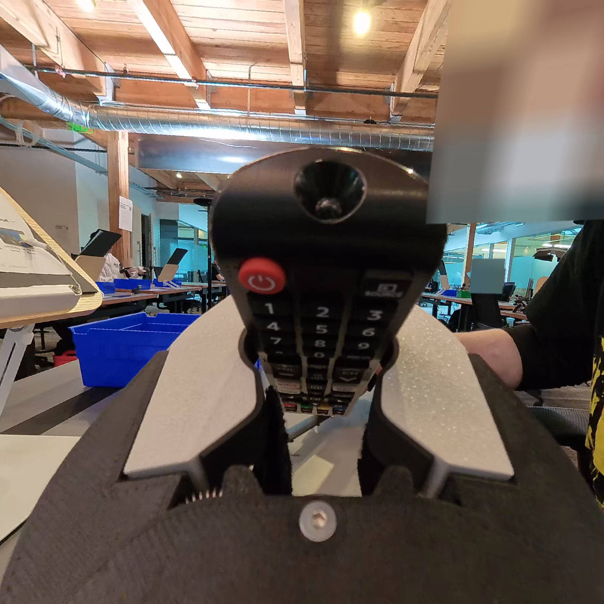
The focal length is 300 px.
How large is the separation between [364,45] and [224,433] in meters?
4.286

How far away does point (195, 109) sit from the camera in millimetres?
4115

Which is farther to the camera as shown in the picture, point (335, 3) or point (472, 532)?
point (335, 3)

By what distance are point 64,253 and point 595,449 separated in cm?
65.9

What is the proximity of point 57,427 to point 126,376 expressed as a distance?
130 millimetres

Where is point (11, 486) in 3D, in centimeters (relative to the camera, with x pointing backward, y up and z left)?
(-27.7, -16.6, 25.9)

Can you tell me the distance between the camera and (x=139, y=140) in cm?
456.4

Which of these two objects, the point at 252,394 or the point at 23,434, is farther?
the point at 23,434

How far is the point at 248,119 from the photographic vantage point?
3.762 m

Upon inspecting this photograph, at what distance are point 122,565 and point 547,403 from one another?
318.6 cm

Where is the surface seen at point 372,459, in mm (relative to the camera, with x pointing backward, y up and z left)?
(-280, -153, -69)

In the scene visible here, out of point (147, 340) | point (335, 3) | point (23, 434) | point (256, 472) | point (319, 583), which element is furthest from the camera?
point (335, 3)

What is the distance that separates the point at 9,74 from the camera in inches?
121.07

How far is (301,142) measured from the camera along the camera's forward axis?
3879 millimetres

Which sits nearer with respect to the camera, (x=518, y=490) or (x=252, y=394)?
(x=518, y=490)

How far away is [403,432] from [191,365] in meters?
0.059

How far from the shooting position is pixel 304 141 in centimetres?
385.9

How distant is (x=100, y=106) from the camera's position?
3832 millimetres

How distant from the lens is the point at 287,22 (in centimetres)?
262.9

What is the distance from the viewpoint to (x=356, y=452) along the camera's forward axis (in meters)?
0.344

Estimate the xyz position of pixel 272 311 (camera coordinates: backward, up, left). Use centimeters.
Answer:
(-7.6, -0.3, 0.7)

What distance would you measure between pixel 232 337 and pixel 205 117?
4.407m

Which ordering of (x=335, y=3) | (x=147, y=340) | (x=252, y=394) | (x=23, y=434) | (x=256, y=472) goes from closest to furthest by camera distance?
(x=252, y=394)
(x=256, y=472)
(x=23, y=434)
(x=147, y=340)
(x=335, y=3)
